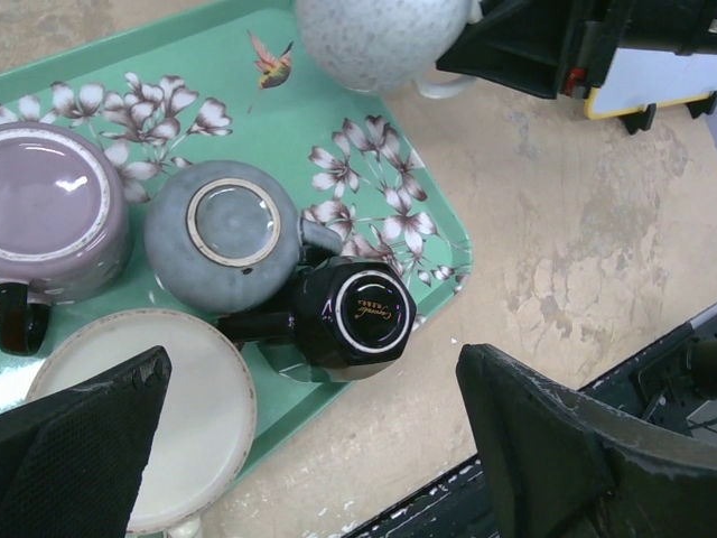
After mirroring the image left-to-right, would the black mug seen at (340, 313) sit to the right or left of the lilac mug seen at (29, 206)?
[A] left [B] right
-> [A]
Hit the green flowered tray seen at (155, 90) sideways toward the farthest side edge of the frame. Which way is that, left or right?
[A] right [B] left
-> [A]
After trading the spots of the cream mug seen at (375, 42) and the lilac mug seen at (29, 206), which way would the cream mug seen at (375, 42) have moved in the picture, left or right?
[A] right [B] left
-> [B]
